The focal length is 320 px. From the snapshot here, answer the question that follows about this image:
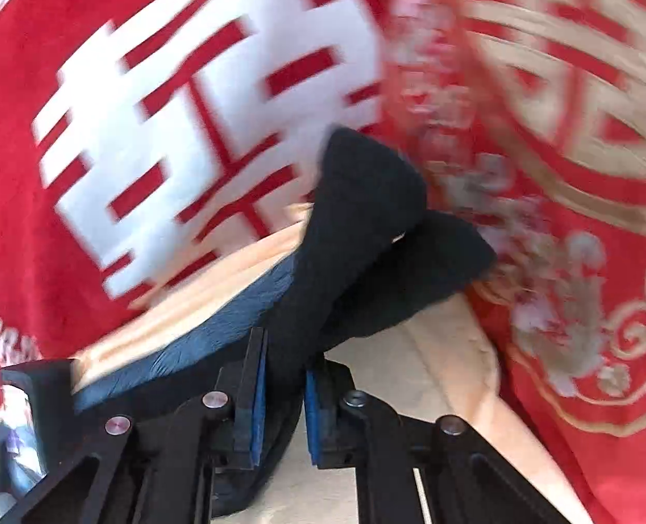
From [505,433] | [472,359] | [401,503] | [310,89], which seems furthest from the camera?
[310,89]

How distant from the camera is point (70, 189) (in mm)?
227

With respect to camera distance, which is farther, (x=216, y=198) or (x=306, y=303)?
(x=216, y=198)

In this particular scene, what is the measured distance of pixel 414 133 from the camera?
0.181m

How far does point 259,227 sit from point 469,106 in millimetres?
234

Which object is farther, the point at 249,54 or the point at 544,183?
the point at 249,54

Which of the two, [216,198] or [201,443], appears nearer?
[201,443]

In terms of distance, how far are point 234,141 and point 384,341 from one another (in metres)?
0.199

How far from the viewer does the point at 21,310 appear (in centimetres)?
26.9

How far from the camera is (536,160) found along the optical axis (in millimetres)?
100

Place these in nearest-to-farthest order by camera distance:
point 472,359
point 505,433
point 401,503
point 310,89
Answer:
point 401,503, point 505,433, point 472,359, point 310,89

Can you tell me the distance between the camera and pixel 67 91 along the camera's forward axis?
18.7 centimetres

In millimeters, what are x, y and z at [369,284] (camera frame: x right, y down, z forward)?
(19, 9, 130)

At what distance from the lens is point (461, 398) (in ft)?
0.580

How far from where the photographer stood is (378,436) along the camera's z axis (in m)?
0.064

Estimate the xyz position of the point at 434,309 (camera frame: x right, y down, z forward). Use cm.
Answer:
(8.2, 3.5, 22.2)

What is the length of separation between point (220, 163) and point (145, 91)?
0.094 metres

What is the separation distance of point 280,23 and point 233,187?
0.507ft

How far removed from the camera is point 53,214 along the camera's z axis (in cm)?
23.1

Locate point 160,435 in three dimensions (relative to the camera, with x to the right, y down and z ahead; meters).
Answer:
(-0.038, 0.043, 0.061)

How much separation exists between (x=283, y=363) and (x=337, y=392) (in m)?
0.031

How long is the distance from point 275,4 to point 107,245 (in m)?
0.275

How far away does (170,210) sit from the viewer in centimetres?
26.0
